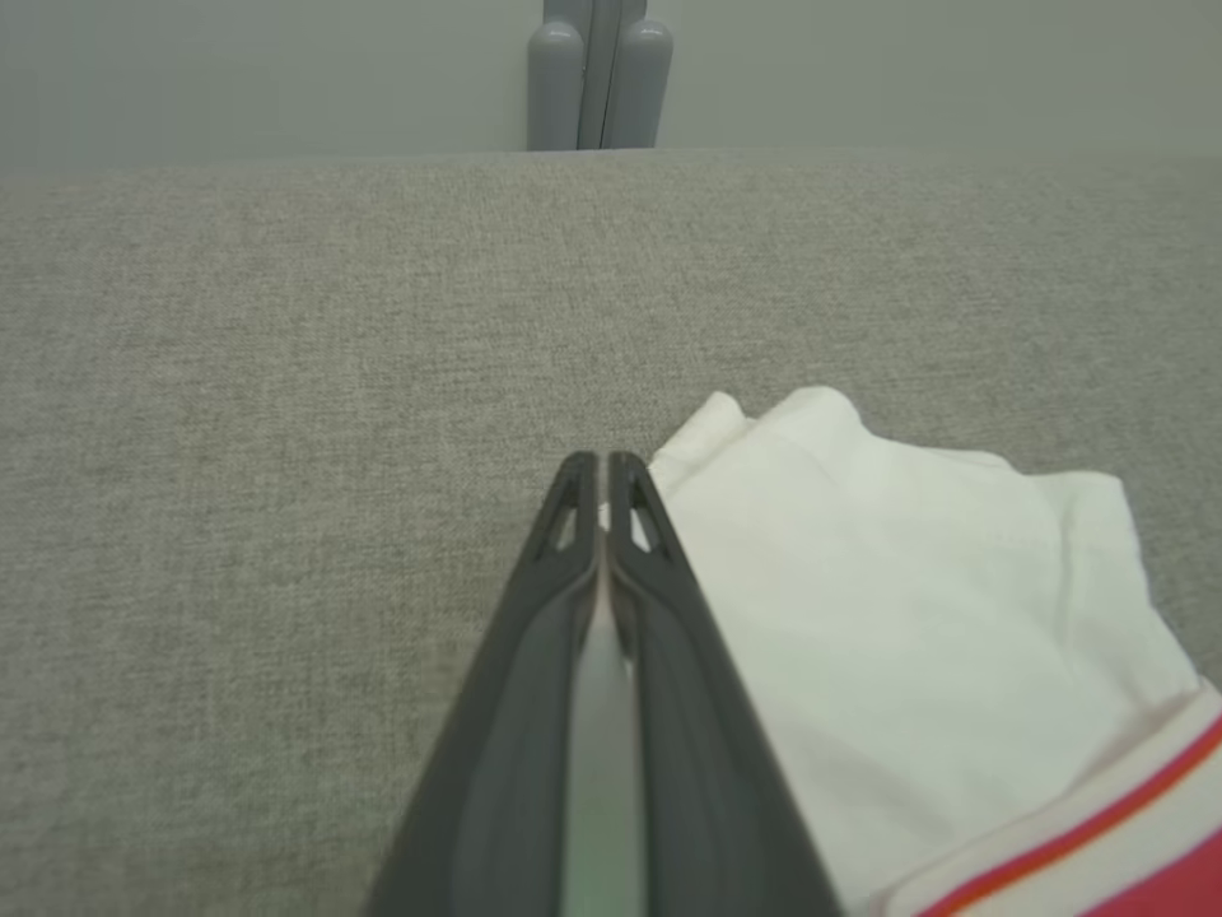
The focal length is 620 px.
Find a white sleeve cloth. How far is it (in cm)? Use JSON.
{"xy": [960, 657], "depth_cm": 11.7}
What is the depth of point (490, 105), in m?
0.47
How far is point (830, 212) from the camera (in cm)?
18.8
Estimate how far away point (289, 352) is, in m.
0.14
